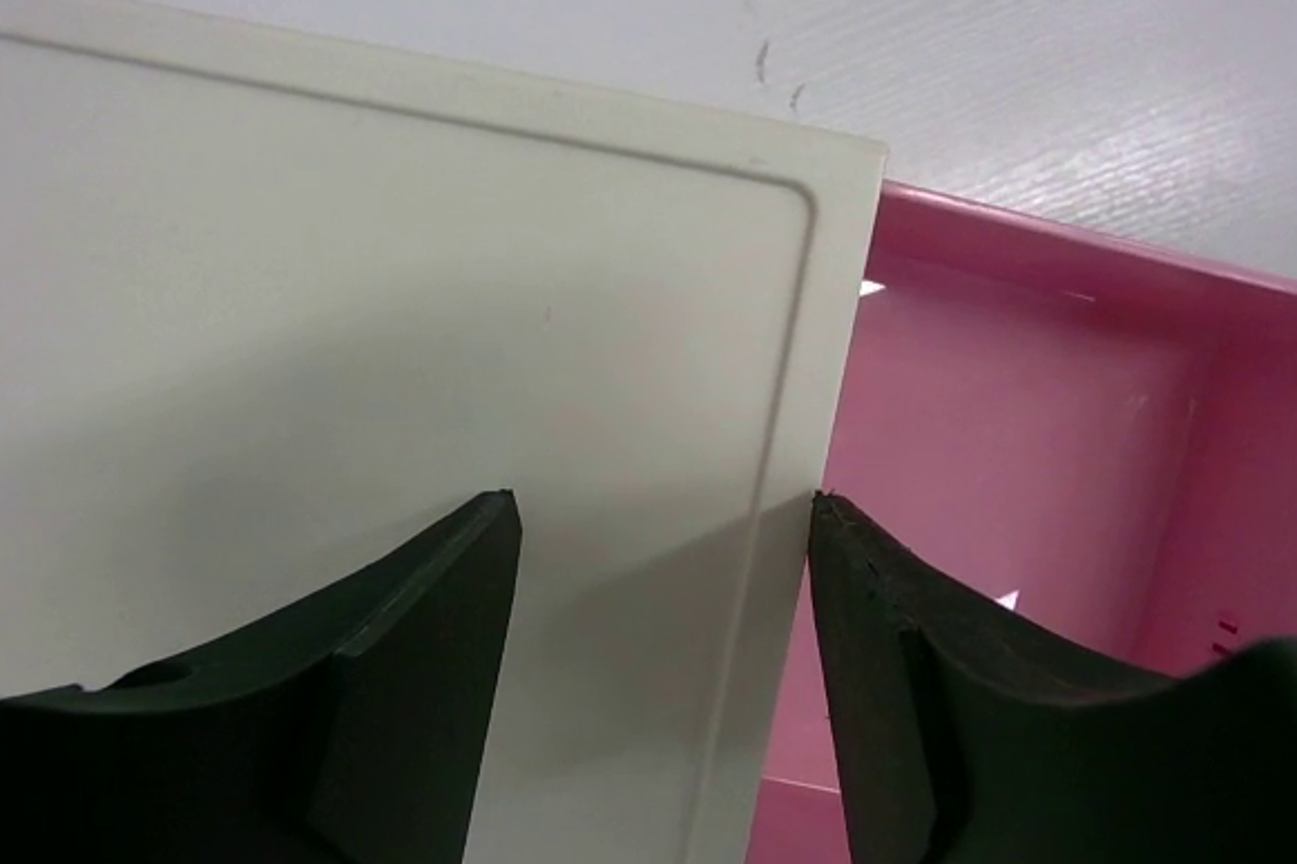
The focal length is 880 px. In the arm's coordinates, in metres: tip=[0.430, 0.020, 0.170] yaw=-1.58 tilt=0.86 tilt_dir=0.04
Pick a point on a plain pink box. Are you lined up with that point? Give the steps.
Plain pink box: at (1119, 434)
Where the gripper would land if lowered straight down: (654, 511)
Gap right in the picture ≈ 0.143 m
Gap up in the picture ≈ 0.005 m
Picture right, in the arm's axes = (cos(yaw), sin(yaw)) = (cos(-1.58), sin(-1.58)) = (-0.009, -1.000)
Picture up, in the arm's axes = (-sin(yaw), cos(yaw)) = (1.000, -0.009)
Move = gap right · picture right + gap up · picture up = 0.143 · (-0.009, -1.000) + 0.005 · (1.000, -0.009) = (0.004, -0.143) m
Goal = tip + move = (0.430, 0.020) + (0.004, -0.143) = (0.434, -0.123) m
Length of the move = √(0.004² + (-0.143)²) = 0.143 m
Lined up (within 0.02 m)? 0.143 ≥ 0.02, so no
